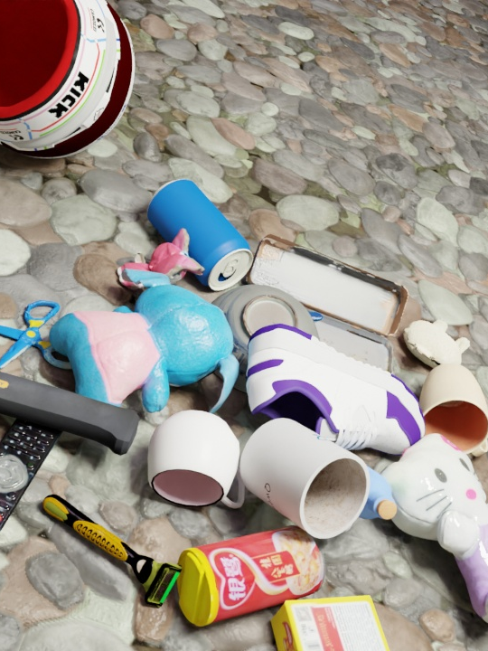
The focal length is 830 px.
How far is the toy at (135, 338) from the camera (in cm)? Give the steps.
Opposite edges: (49, 340), (233, 340)
Real span ≈ 20.0 cm
Span in the image = 233 - 49 = 184 px
Distance = focal length * real span / span in the image = 830 * 20.0 / 184 = 90.2 cm
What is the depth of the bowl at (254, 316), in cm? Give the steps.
Opposite edges: (235, 354), (312, 318)
Real span ≈ 10.1 cm
Span in the image = sqrt((312 - 235)^2 + (354 - 318)^2) = 85 px
Distance = focal length * real span / span in the image = 830 * 10.1 / 85 = 98.6 cm
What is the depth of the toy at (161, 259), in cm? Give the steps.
Opposite edges: (118, 280), (188, 249)
Real span ≈ 9.6 cm
Span in the image = sqrt((188 - 118)^2 + (280 - 249)^2) = 77 px
Distance = focal length * real span / span in the image = 830 * 9.6 / 77 = 103.5 cm
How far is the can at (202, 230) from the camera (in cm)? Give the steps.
Opposite edges: (160, 187), (240, 281)
Real span ≈ 16.0 cm
Span in the image = sqrt((240 - 160)^2 + (281 - 187)^2) = 123 px
Distance = focal length * real span / span in the image = 830 * 16.0 / 123 = 108.0 cm
